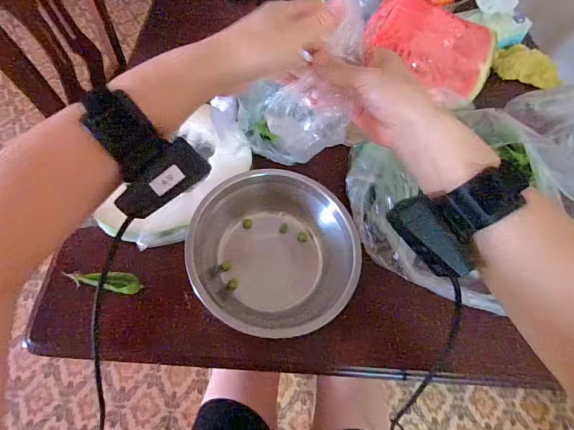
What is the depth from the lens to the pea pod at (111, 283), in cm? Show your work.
Edge pixels: (64, 275), (143, 286)
True size across the view ≈ 9.4 cm
Apparent size = sqrt((143 - 64)^2 + (286 - 275)^2) = 80 px
Focal length ≈ 340 px
Depth = focal length * true size / apparent size = 340 * 9.4 / 80 = 40.0 cm
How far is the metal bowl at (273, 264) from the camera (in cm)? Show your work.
Edge pixels: (184, 253), (362, 253)
True size across the view ≈ 21.7 cm
Apparent size = 362 - 184 = 178 px
Depth = focal length * true size / apparent size = 340 * 21.7 / 178 = 41.4 cm
